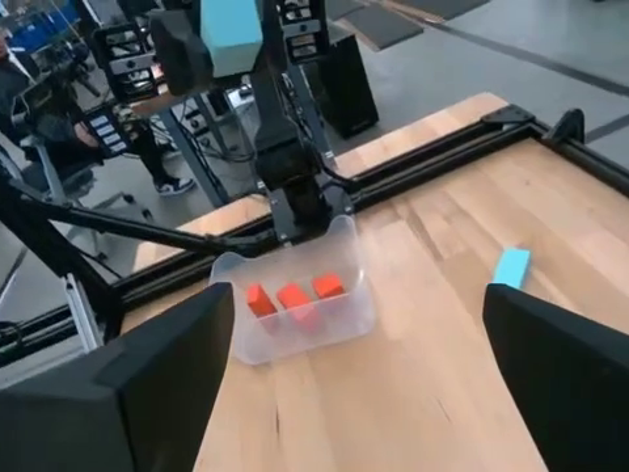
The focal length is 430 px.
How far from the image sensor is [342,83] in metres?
2.406

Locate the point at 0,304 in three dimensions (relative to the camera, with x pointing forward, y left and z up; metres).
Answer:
(2.560, 1.913, -0.419)

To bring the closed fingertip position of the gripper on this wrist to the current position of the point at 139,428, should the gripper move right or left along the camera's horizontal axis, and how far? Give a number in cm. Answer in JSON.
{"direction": "left", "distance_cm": 3.9}

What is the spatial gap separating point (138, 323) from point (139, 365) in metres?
0.652

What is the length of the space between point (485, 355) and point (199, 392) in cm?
39.9

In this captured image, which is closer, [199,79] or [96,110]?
[199,79]

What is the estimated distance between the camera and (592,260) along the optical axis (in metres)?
0.463

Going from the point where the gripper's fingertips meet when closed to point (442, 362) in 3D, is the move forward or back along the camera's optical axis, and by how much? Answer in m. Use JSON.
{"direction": "forward", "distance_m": 0.329}

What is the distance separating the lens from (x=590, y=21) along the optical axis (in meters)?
2.743

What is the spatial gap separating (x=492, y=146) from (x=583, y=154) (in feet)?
0.429

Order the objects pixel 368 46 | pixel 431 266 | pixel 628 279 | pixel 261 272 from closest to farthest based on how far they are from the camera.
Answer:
pixel 628 279 → pixel 431 266 → pixel 261 272 → pixel 368 46

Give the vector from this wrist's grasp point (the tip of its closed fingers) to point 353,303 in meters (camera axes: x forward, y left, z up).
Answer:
(0.352, -0.031, -0.056)

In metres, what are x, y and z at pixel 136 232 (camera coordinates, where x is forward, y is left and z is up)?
(0.613, 0.258, 0.005)

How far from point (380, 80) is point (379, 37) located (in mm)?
874

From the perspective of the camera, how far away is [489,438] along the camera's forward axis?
37.0 centimetres

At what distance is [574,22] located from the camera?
2.805 metres

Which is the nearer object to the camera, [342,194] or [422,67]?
[342,194]

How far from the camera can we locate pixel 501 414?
38.0 centimetres

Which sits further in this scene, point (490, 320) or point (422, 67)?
point (422, 67)

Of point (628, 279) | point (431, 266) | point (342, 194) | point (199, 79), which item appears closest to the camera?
point (199, 79)

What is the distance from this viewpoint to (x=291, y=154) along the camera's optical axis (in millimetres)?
591

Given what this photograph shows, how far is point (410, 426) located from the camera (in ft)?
1.317

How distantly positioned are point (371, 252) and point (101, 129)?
5.399 ft

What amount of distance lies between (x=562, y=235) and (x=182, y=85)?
17.80 inches

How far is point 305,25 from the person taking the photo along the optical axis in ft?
1.226

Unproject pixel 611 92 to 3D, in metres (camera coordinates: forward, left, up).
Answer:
(2.097, -1.502, 0.726)

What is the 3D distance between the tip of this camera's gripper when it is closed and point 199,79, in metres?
0.279
